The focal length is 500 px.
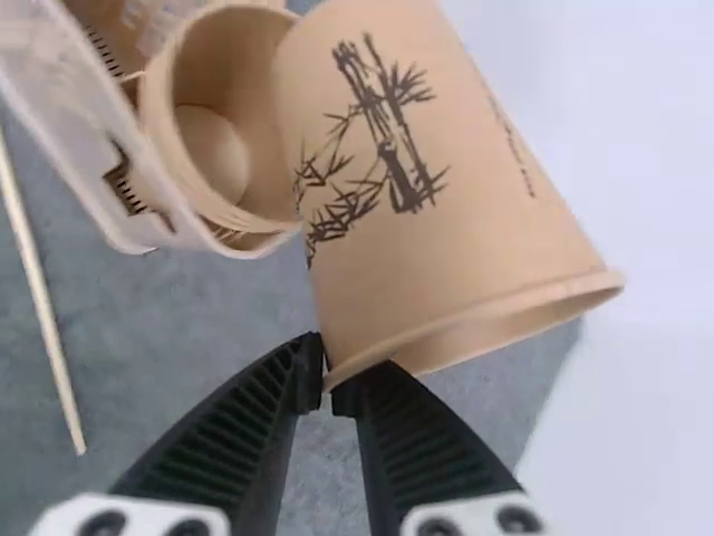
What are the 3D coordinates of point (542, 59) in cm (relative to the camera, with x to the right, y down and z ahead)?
(13.6, -16.3, 39.4)

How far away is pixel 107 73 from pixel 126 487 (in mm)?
130

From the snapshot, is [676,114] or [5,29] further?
[676,114]

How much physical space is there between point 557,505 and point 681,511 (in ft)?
0.384

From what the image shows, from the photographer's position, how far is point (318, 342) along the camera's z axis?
12.8 cm

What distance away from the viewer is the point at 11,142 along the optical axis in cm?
26.8

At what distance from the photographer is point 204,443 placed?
9.0 cm

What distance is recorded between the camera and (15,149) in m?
0.269

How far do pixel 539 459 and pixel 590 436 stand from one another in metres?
0.063

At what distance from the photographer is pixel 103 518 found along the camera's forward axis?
0.071 meters

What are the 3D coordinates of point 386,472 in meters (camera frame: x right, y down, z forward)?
(0.003, 0.036, 0.088)

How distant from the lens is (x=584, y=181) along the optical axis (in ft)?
1.523

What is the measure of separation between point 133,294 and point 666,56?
38.4cm

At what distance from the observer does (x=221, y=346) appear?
1.122ft

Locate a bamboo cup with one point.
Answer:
(435,190)

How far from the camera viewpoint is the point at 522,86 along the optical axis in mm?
421

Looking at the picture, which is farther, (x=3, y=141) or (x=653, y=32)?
(x=653, y=32)

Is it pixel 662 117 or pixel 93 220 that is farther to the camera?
pixel 662 117
